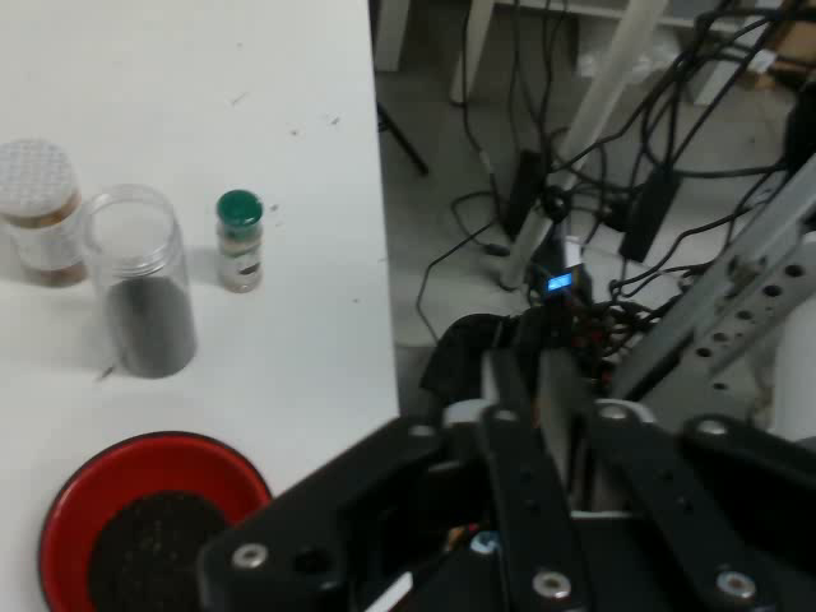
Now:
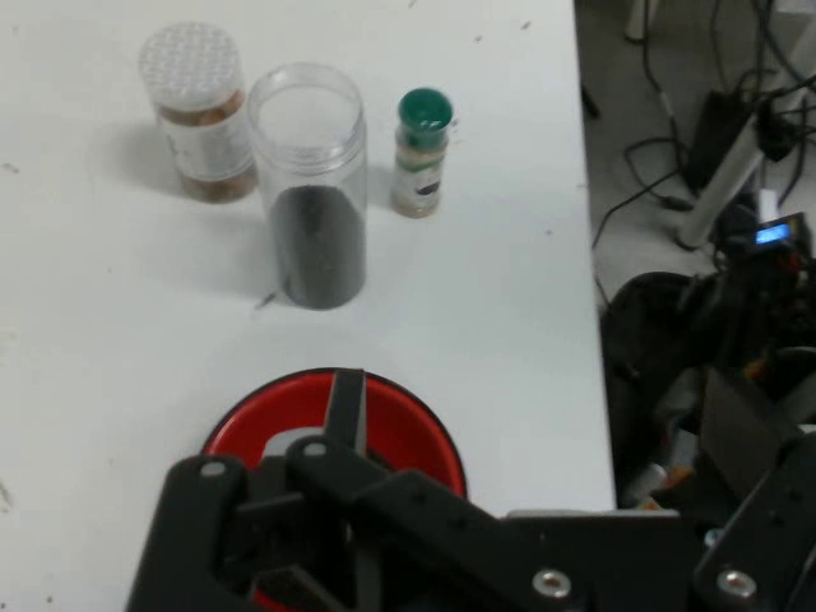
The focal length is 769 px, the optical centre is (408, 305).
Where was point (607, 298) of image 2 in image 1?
[437, 338]
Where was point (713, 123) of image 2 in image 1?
[524, 178]
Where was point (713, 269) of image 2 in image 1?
[526, 307]
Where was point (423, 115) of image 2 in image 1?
[238, 214]
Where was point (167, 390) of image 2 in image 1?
[16, 460]
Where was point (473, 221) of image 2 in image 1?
[291, 293]
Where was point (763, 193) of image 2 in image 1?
[567, 240]
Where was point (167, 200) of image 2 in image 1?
[11, 287]
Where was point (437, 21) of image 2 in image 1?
[258, 117]
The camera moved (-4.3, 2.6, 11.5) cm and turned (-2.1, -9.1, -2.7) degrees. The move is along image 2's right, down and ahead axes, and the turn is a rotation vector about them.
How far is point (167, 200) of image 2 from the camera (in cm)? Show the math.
In image 1: (11, 287)
Lens distortion: small
With the camera's turn undone = (11, 287) rotated by (2.1, 9.1, 2.7) degrees = (156, 246)
Shift in y = 246 - 200 = 46 px
Pixels from centre = 246 - 305 = -59 px
Depth = (focal length * move down - pixels from centre * move ahead) / shift = (769 * 2.6 - (-59) * 11.5) / 46 = (1999.4 - (-678.5)) / 46 = 2677.9 / 46 = 58.2 cm
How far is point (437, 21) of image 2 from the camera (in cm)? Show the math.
In image 1: (258, 117)
Lens distortion: small
With the camera's turn undone = (258, 117) rotated by (2.1, 9.1, 2.7) degrees = (391, 86)
Shift in y = 86 - 21 = 65 px
Pixels from centre = 86 - 305 = -219 px
Depth = (focal length * move down - pixels from centre * move ahead) / shift = (769 * 2.6 - (-219) * 11.5) / 65 = (1999.4 - (-2518.5)) / 65 = 4517.9 / 65 = 69.5 cm
